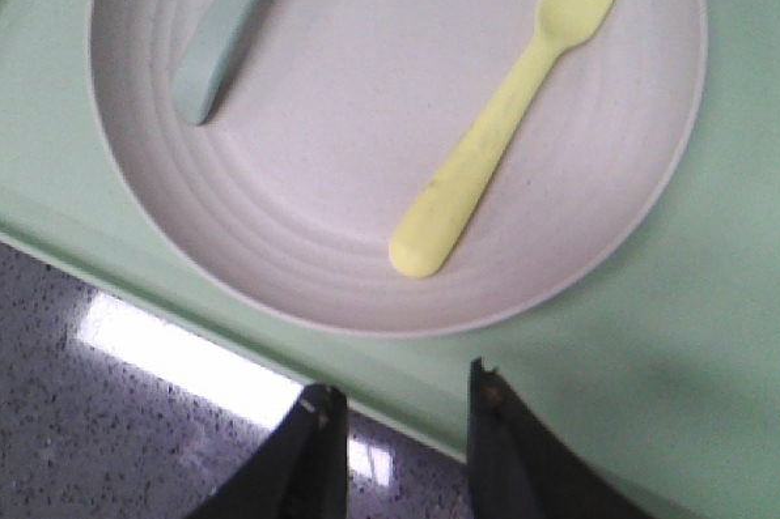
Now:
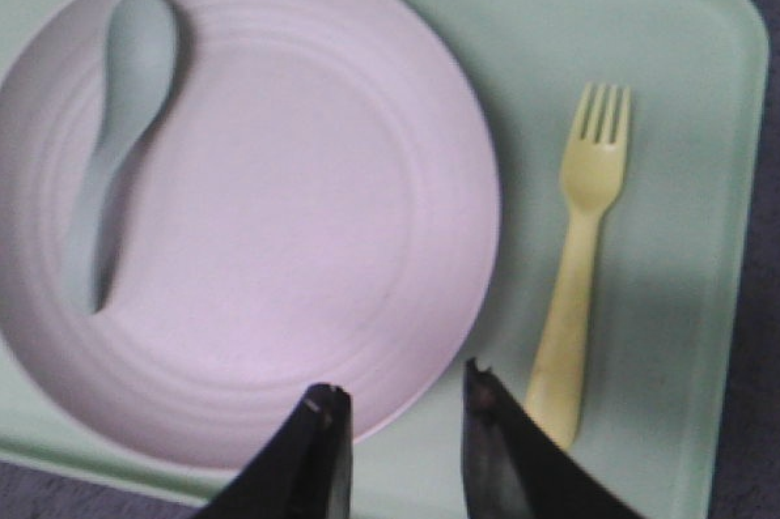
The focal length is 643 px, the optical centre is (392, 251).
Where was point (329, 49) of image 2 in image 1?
out of view
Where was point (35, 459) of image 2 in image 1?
[96, 268]
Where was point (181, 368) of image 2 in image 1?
[284, 207]
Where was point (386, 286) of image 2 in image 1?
[530, 173]
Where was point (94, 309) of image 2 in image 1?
[201, 120]
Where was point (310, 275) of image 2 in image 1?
[450, 141]
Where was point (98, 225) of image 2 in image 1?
[232, 30]
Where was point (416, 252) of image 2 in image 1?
[571, 145]
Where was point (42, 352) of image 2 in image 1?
[143, 145]
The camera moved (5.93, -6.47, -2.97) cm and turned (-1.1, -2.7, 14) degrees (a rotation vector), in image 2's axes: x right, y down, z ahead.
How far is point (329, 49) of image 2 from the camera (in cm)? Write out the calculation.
Match in image 1: out of view, so can't triangulate
Depth ~ 29.1 cm
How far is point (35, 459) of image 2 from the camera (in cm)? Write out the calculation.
Match in image 1: (96, 268)
Lens distortion: small
Without the rotation = (96, 268) rotated by (1.1, 2.7, -14) degrees = (143, 322)
Shift in y = 322 - 459 = -137 px
Pixels from centre = 322 - 251 = 71 px
Depth = (focal length * move down - pixels from centre * move ahead) / shift = (643 * (-6.47) - 71 * (-2.97)) / (-137) = (-4160.21 - (-210.87)) / (-137) = -3949.34 / (-137) = 28.8 cm
